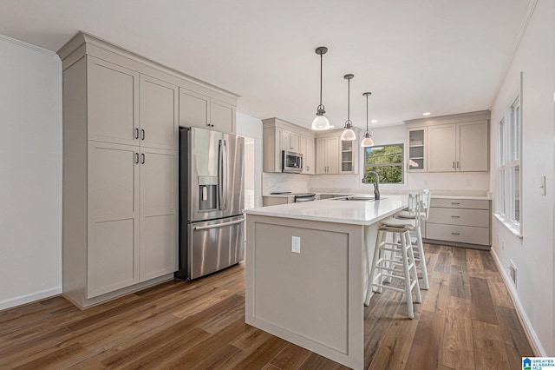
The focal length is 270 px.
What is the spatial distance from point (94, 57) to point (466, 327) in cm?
392

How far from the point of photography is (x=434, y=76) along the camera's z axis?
333cm

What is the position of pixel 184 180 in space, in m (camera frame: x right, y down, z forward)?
(-1.10, -0.06, 3.23)

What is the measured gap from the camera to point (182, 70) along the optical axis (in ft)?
10.4

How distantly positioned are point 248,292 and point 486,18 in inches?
114

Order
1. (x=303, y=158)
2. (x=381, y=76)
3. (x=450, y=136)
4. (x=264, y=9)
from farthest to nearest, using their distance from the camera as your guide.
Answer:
(x=303, y=158)
(x=450, y=136)
(x=381, y=76)
(x=264, y=9)

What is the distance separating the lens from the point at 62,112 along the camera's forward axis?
2.81 meters

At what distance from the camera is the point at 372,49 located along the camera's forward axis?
2643 millimetres

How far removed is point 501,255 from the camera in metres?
3.50

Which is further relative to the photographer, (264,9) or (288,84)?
(288,84)

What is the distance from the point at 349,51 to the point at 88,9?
2214 mm

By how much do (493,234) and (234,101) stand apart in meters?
4.53

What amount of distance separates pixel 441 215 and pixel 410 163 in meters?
1.23

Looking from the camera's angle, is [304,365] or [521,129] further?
[521,129]

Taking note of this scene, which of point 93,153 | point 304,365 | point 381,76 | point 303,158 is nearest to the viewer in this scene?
point 304,365

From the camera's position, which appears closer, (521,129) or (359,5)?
(359,5)

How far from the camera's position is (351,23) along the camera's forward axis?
2240 millimetres

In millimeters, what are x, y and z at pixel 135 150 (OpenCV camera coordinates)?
(-1461, -353, 2832)

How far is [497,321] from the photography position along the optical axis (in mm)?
2268

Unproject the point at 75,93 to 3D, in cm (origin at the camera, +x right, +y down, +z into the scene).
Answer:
(-194, -88, 263)

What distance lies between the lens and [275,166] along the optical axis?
5.47m

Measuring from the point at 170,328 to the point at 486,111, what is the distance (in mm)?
5813

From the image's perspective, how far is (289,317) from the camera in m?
2.03
